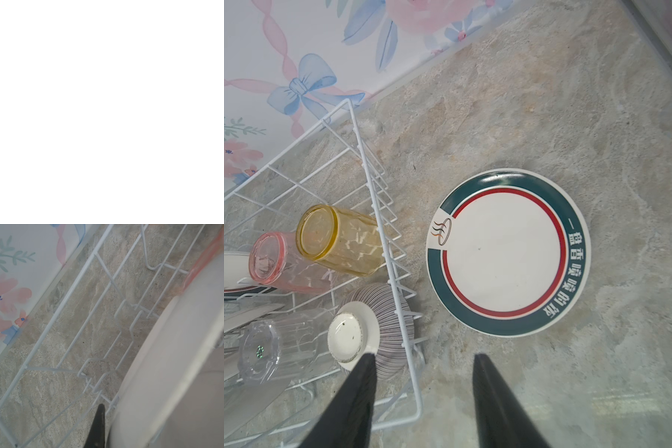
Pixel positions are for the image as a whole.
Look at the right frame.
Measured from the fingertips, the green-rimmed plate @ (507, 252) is 21.8 centimetres away.
